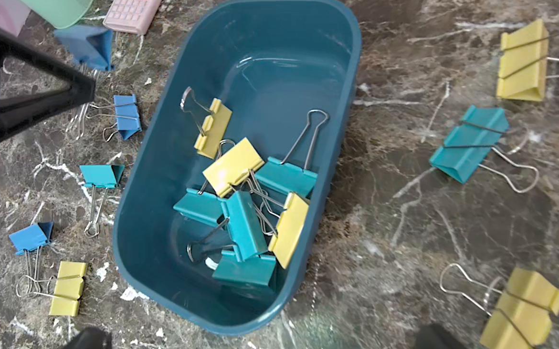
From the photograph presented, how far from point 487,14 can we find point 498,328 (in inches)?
8.77

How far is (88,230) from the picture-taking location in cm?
35.8

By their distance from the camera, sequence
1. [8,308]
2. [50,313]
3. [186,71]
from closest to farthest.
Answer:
[186,71]
[50,313]
[8,308]

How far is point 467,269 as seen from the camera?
0.231 meters

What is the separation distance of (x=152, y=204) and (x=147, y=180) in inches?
0.88

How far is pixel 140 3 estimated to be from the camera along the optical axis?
0.416 metres

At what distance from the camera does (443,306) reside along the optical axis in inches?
9.05

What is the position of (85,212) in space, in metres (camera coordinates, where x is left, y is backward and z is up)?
(0.232, -0.368, -0.042)

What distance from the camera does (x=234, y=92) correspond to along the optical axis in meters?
0.334

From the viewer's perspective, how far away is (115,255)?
0.252 m

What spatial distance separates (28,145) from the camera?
0.443m

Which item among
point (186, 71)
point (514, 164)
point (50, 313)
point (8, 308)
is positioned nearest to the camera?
point (514, 164)

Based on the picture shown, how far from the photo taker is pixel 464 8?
0.917ft

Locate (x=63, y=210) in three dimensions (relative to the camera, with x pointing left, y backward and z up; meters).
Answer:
(0.270, -0.382, -0.041)

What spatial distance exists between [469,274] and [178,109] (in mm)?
263

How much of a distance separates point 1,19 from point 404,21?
69.6cm

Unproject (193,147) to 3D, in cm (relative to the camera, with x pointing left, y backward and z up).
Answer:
(8.8, -31.9, 2.6)

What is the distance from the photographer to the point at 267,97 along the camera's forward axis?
32.1cm

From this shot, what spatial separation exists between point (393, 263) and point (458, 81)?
14.5 centimetres

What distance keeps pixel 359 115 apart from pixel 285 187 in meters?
0.090

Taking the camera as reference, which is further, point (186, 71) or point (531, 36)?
point (186, 71)

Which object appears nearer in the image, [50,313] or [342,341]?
[342,341]

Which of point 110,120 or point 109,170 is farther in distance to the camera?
point 110,120
